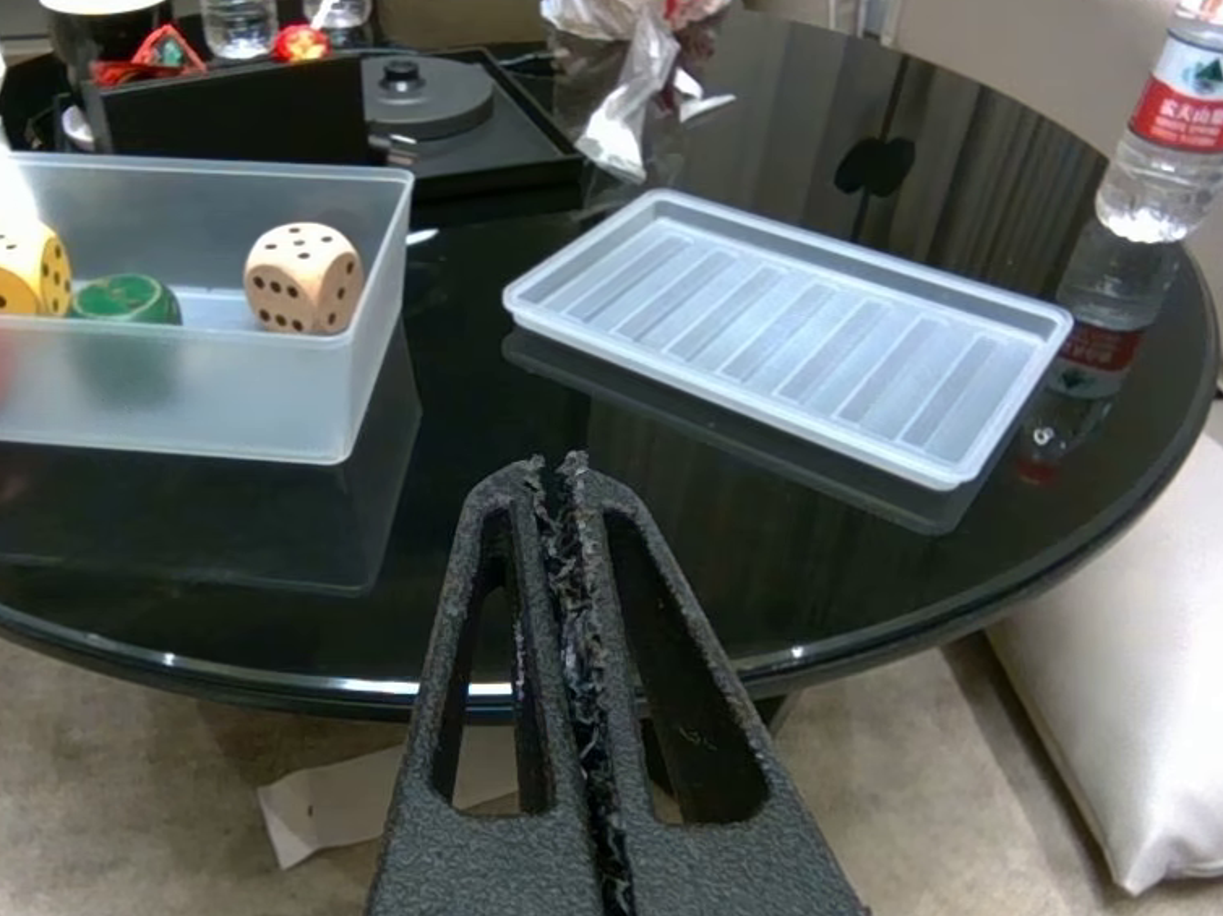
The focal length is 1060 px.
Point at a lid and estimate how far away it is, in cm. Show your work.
Position in the image: (787, 331)
Opposite edges: (557, 252), (1020, 407)
Span in the image = sqrt((1020 - 557)^2 + (407 - 252)^2) = 488 px
Physical span: about 26.4 cm
Distance = focal length * physical span / span in the image = 1060 * 26.4 / 488 = 57.3 cm
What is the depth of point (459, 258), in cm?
66.1
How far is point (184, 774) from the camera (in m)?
0.872
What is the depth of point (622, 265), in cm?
64.1
